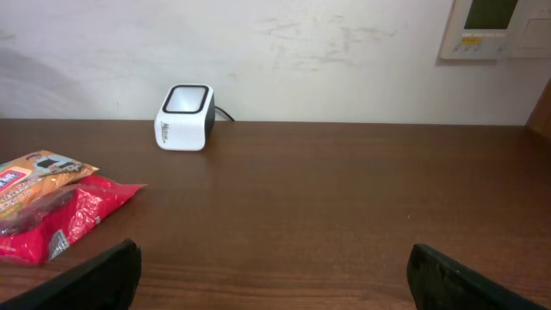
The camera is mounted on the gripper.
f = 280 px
[request] What's the approach distance from the fingertips to the yellow printed snack bag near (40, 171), in centimetres?
[reply] 25.1 centimeters
[request] lateral offset of the yellow printed snack bag from the gripper fingers, in centimetres?
[reply] 31.1 centimeters to the left
